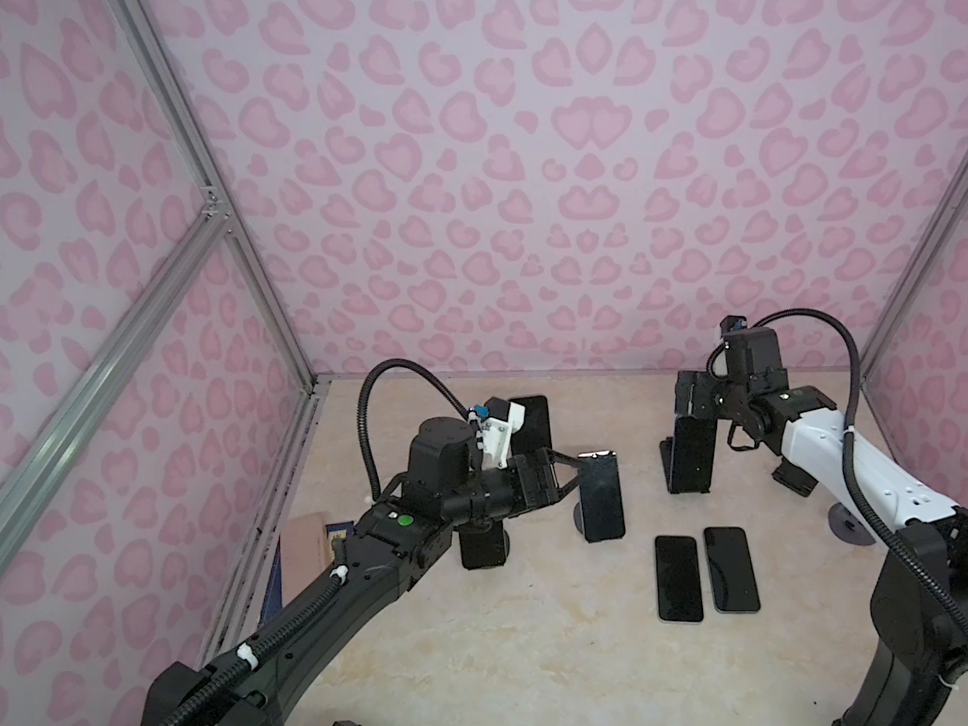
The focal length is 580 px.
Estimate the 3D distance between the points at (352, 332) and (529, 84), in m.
0.580
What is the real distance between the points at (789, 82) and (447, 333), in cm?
72.0
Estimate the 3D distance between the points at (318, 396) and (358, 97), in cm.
59.9
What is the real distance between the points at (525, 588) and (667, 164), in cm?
71.6
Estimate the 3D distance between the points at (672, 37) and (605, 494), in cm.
67.2
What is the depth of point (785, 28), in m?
0.800
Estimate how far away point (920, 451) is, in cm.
111.2
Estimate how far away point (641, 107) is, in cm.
87.8
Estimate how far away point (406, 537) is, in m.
0.574
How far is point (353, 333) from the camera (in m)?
1.175
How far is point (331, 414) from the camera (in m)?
1.174
